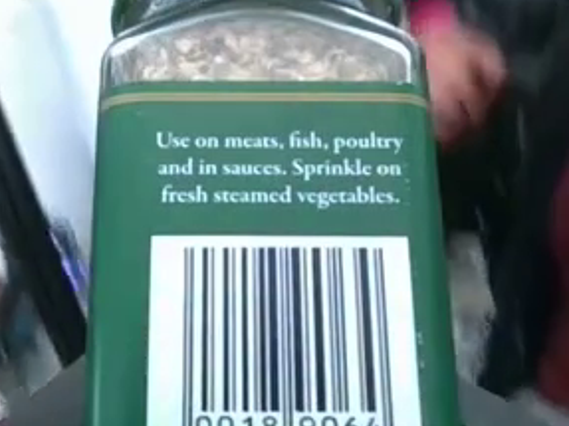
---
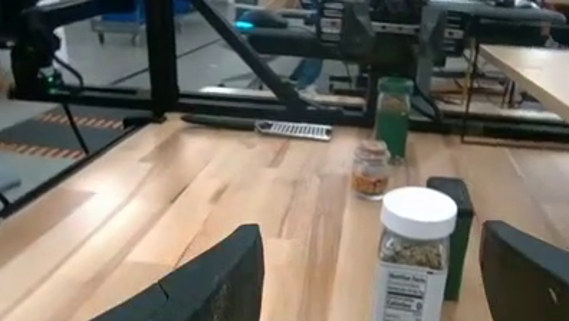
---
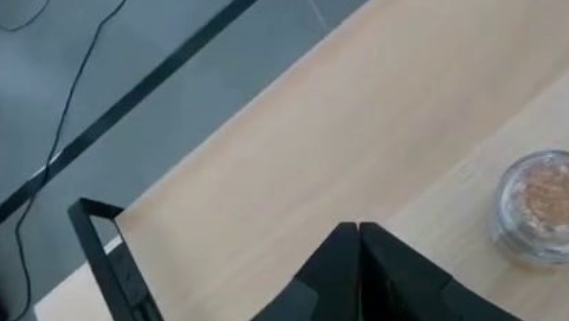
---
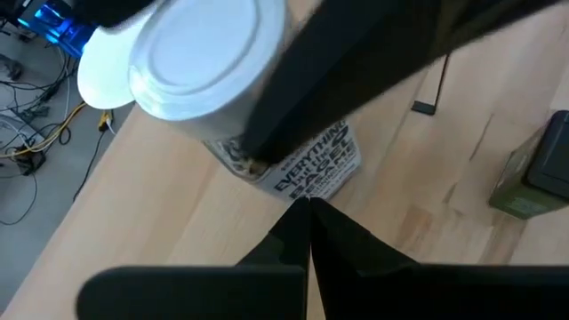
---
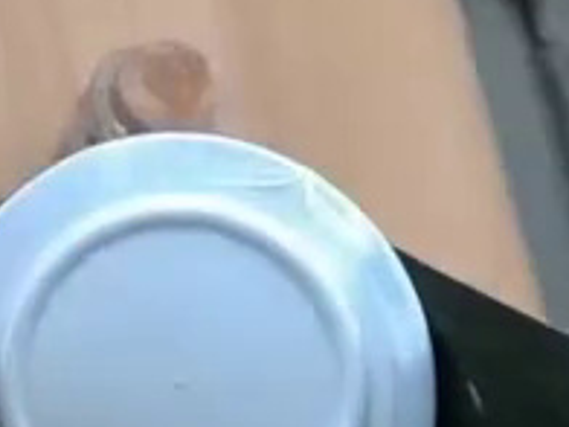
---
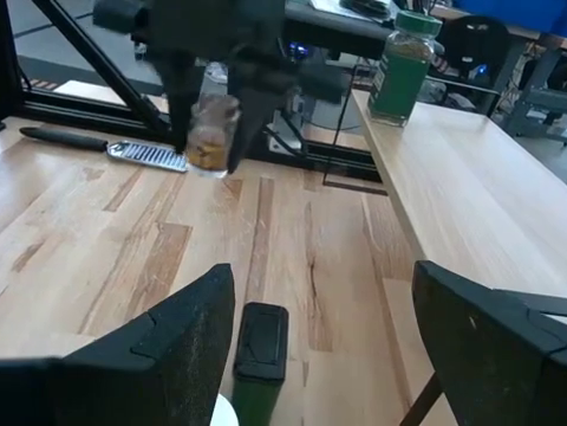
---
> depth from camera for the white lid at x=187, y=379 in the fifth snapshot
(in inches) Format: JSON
{"answer_in": 3.3}
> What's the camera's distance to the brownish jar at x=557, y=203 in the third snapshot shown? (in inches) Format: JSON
{"answer_in": 5.5}
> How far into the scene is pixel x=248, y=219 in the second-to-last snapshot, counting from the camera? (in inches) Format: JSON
{"answer_in": 3.4}
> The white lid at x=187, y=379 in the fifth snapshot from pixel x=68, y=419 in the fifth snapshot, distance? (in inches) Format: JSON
{"answer_in": 0.4}
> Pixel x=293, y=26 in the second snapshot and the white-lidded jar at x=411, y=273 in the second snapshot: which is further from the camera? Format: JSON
{"answer": "pixel x=293, y=26 in the second snapshot"}
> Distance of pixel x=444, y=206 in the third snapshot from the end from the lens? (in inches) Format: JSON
{"answer_in": 10.4}
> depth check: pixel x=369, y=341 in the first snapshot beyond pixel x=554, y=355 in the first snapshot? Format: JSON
{"answer": false}
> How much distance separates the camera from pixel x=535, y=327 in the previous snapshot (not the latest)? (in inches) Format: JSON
{"answer_in": 3.6}
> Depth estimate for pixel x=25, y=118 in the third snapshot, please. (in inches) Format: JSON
{"answer_in": 73.1}
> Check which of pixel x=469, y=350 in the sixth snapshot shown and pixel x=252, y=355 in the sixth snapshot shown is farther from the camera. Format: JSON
{"answer": "pixel x=252, y=355 in the sixth snapshot shown"}
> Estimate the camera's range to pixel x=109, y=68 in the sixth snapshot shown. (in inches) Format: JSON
{"answer_in": 21.3}
